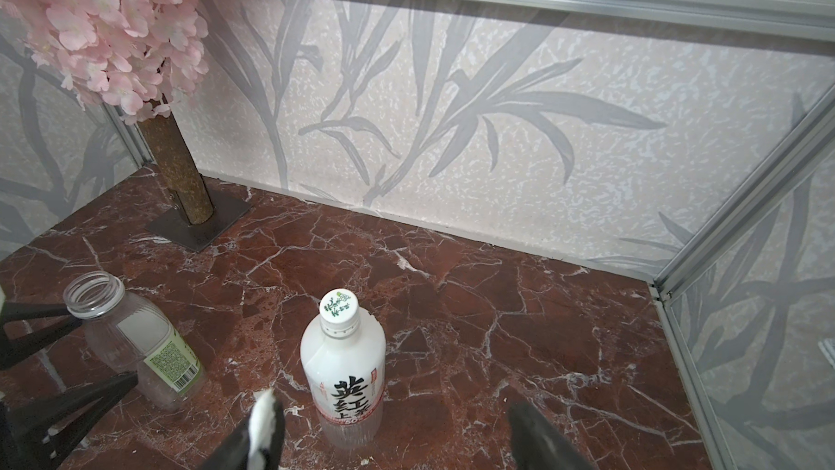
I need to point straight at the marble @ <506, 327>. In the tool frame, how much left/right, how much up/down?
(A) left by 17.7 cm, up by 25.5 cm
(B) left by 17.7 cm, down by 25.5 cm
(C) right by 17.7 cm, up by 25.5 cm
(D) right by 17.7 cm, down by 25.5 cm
D
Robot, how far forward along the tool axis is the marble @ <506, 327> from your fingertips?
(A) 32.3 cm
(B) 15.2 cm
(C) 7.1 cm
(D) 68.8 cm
A
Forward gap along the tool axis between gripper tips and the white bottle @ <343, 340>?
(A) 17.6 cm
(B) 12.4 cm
B
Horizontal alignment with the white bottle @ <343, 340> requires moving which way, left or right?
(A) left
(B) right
A
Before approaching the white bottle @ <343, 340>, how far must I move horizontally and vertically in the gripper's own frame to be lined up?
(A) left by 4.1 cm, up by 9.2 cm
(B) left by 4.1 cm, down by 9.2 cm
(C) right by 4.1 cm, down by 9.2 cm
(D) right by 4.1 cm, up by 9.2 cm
B
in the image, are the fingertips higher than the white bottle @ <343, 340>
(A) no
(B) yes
A
